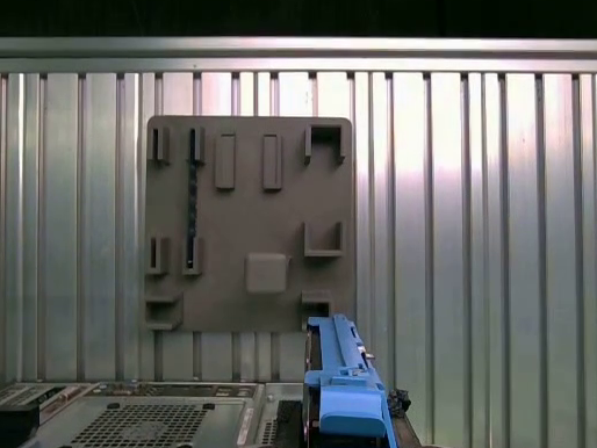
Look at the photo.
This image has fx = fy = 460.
[request] So how far away from us is the point at (222, 239) in this picture? Round it.
[reply] about 46 cm
[request] what depth is the point at (569, 92) at
Round it.
[reply] about 47 cm
[request] Along the viewing direction, how far away is the point at (402, 132)? Round it.
[reply] about 47 cm
